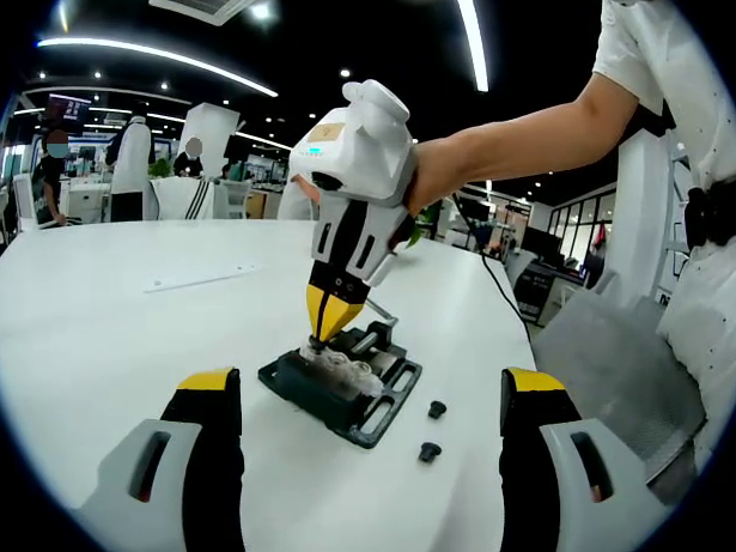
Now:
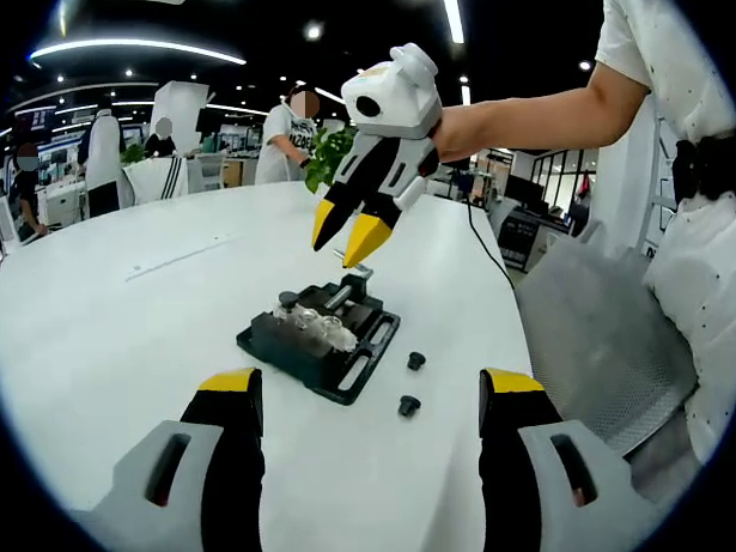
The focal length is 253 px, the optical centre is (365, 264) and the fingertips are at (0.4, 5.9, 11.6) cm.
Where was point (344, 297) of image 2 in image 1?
[369, 343]
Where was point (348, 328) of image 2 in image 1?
[376, 374]
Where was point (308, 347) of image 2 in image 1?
[336, 390]
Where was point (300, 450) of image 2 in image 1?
[321, 488]
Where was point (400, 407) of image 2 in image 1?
[421, 453]
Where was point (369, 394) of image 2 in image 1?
[390, 439]
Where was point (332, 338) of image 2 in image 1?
[360, 382]
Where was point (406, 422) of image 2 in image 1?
[426, 467]
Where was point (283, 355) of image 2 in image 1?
[308, 395]
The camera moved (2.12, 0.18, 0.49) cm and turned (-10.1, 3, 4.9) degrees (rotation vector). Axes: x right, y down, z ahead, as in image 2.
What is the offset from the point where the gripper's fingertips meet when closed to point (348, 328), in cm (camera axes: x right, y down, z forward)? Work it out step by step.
In image 1: (376, 374)
Lens distortion: small
Corrected for the turn = (376, 374) rotated by (10.1, -3, -4.9) degrees = (369, 323)
Disparity in x = 369 - 348 = 21 px
Pixels from centre = 369 - 365 = 4 px
Depth = (focal length * move right - pixels from centre * move ahead) / disparity = (253 * 2.12 - 4 * 0.49) / 21 = (536.36 - 1.96) / 21 = 534.4 / 21 = 25.4 cm
Right of the camera: about -1.7 cm
Down from the camera: about 6.6 cm
Offset = (right, down, depth) - fingertips = (-1.7, 6.6, 25.4) - (0.4, 5.9, 11.6) = (-2.1, 0.7, 13.8) cm
Would closing now pinch that exact spot? no
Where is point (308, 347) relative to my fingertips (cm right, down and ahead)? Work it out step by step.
In image 1: (336, 390)
Lens distortion: too large to triangulate
Depth: about 19.9 cm
Right of the camera: about -4.8 cm
Down from the camera: about 6.9 cm
Offset = (right, down, depth) - fingertips = (-4.8, 6.9, 19.9) - (0.4, 5.9, 11.6) = (-5.2, 1.0, 8.3) cm
Would closing now pinch that exact spot? no
